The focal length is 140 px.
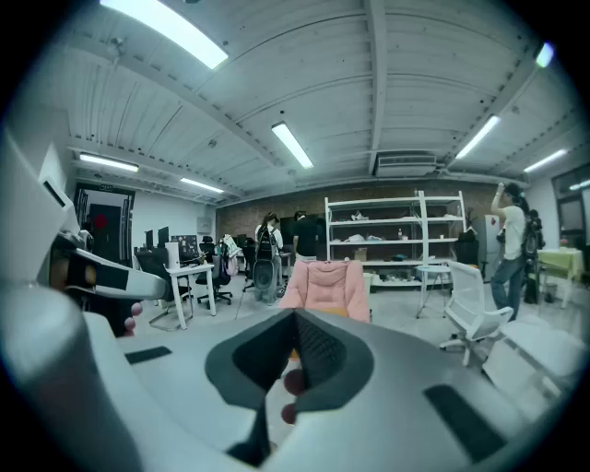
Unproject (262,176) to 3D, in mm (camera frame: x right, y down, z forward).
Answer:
(-925, -1707, 3570)

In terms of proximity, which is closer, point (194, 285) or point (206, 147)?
point (206, 147)

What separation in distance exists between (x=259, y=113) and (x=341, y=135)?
55.52 inches

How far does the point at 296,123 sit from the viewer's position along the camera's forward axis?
1789mm

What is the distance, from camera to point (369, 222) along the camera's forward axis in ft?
8.544

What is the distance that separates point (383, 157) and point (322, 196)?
1749 millimetres

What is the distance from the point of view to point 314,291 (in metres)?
1.199

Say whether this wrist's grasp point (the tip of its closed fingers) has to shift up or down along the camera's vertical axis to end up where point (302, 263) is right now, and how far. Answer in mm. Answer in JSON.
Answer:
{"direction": "down", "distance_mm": 190}

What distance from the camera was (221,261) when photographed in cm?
208.1

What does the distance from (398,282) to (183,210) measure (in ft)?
21.513

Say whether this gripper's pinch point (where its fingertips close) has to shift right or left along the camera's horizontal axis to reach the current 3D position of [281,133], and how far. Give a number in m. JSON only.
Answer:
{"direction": "left", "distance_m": 0.185}

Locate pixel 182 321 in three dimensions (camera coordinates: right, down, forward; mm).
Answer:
(-1378, 997, 1255)

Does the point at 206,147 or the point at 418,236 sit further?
the point at 418,236

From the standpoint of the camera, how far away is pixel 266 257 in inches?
80.57

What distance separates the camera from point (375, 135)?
1.742m

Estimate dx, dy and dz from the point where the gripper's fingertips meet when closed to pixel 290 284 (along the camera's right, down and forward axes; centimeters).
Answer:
(-3.8, 34.2, 106.6)

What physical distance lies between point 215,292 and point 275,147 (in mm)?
2906

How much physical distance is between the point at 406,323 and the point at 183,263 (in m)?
2.961

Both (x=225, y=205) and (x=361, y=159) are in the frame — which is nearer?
(x=361, y=159)

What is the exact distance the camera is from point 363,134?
1942 millimetres

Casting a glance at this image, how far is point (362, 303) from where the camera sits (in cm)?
86.2

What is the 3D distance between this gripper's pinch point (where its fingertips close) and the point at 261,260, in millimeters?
1959

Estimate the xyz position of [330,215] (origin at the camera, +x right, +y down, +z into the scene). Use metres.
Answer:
(0.801, -0.550, 3.166)

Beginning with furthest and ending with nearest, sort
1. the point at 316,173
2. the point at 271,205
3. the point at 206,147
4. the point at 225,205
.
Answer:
1. the point at 225,205
2. the point at 271,205
3. the point at 316,173
4. the point at 206,147

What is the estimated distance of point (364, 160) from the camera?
2803 millimetres

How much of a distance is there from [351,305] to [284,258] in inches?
123.67

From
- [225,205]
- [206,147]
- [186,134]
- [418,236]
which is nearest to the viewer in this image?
[186,134]
